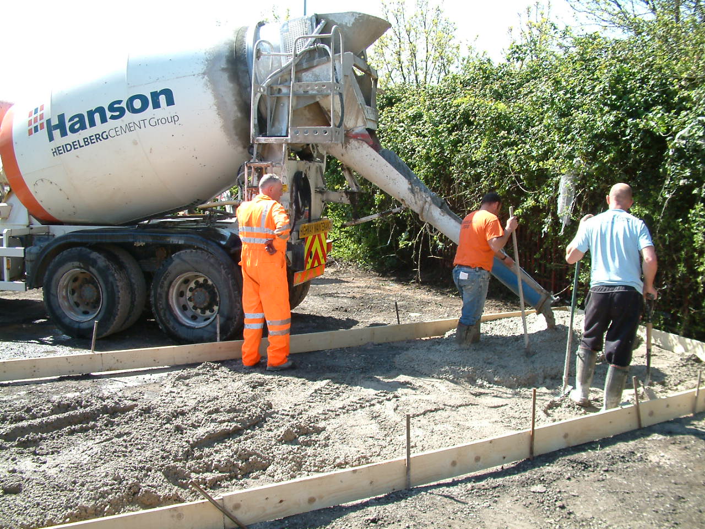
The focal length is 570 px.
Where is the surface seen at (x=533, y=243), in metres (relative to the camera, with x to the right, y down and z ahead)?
(2.52, -0.29, 7.95)

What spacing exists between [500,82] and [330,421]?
6623 millimetres

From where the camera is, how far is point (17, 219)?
23.1ft

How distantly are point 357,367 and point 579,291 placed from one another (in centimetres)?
330

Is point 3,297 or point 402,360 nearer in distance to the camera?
point 402,360

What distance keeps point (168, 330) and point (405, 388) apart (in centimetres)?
286

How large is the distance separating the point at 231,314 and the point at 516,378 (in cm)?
289

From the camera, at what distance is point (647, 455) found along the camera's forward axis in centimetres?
378

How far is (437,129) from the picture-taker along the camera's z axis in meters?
8.91

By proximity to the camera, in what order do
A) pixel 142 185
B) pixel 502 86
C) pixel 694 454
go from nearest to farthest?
pixel 694 454, pixel 142 185, pixel 502 86

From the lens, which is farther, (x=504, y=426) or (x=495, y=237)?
(x=495, y=237)

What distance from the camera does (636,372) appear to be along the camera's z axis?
5.12m

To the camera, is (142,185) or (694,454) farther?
(142,185)

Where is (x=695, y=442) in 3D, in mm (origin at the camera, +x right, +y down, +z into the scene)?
(2374, 1232, 3963)

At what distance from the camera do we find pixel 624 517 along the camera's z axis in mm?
3078

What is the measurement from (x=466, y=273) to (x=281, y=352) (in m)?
1.93

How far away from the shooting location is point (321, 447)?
3779 mm

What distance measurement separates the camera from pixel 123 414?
4.21 metres

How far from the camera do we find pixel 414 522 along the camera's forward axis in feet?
9.85

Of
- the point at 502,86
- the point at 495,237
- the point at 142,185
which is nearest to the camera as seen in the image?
the point at 495,237

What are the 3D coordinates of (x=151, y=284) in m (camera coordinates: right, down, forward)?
(-2.32, 0.23, 6.62)

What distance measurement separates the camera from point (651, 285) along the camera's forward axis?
4105 mm

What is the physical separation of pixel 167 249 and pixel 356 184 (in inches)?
93.3
